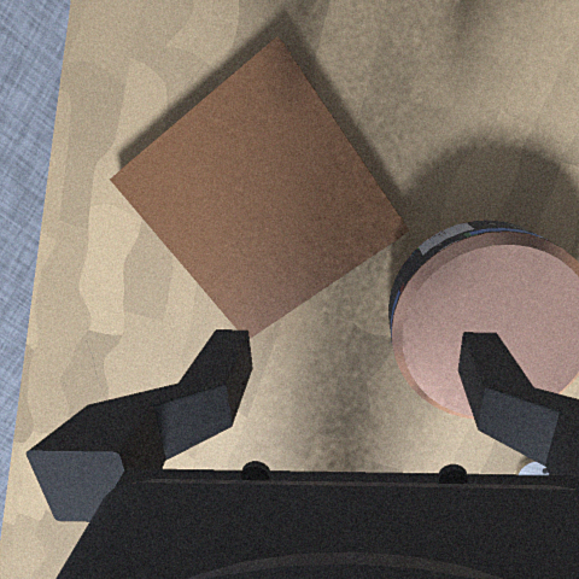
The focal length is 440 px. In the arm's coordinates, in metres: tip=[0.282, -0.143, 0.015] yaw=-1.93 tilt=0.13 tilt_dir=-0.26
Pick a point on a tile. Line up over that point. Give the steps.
Tile: at (261, 193)
Going straight down, the gripper lands at: (358, 270)
Offset right in the image: about -0.042 m
Offset up in the image: about 0.037 m
Image right, in the arm's axes = (cos(yaw), sin(yaw)) = (cos(-1.93), sin(-1.93)) = (-0.352, -0.936)
Image up, in the arm's axes = (-sin(yaw), cos(yaw)) = (0.936, -0.352)
Move = offset right * image right + offset up * image up = -0.042 * (-0.352, -0.936) + 0.037 * (0.936, -0.352) = (0.049, 0.026) m
Target = tip + move = (0.282, -0.143) + (0.049, 0.026) = (0.331, -0.117) m
Length of the move = sqrt(0.049^2 + 0.026^2) = 0.055 m
Already lined up (within 0.02 m)? 0.055 >= 0.02, so no
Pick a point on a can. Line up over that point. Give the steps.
Can: at (491, 297)
Going straight down, the gripper lands at: (358, 270)
Offset right in the image: about 0.053 m
Offset up in the image: about -0.001 m
Image right, in the arm's axes = (cos(yaw), sin(yaw)) = (cos(-1.93), sin(-1.93)) = (-0.352, -0.936)
Image up, in the arm's axes = (-sin(yaw), cos(yaw)) = (0.936, -0.352)
Move = offset right * image right + offset up * image up = 0.053 * (-0.352, -0.936) + (-0.001) * (0.936, -0.352) = (-0.020, -0.049) m
Target = tip + move = (0.282, -0.143) + (-0.020, -0.049) = (0.262, -0.192) m
Length of the move = sqrt((-0.020)^2 + (-0.049)^2) = 0.053 m
Already lined up (within 0.02 m)? 0.053 >= 0.02, so no
